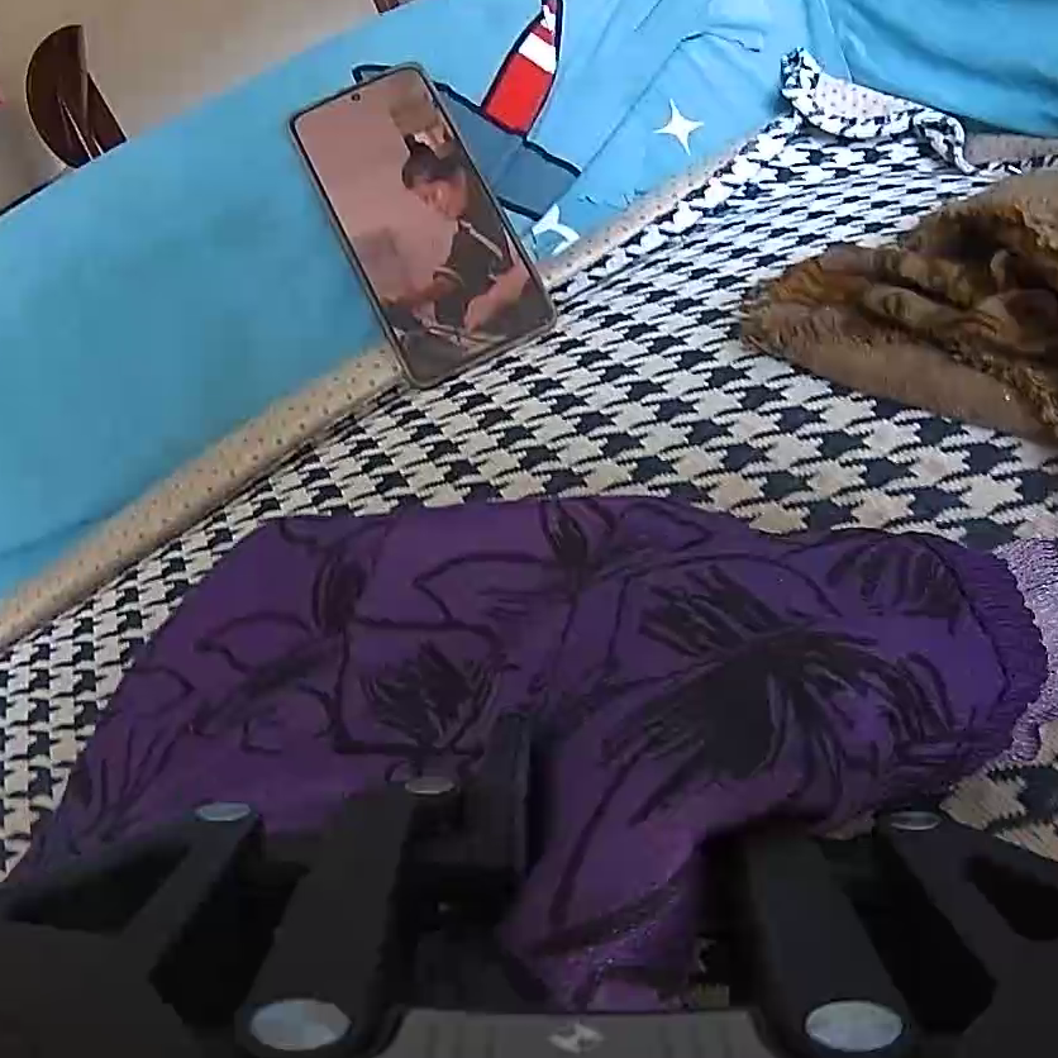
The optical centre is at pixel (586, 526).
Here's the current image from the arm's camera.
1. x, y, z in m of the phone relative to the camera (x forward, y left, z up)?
(0.438, 0.058, 0.115)
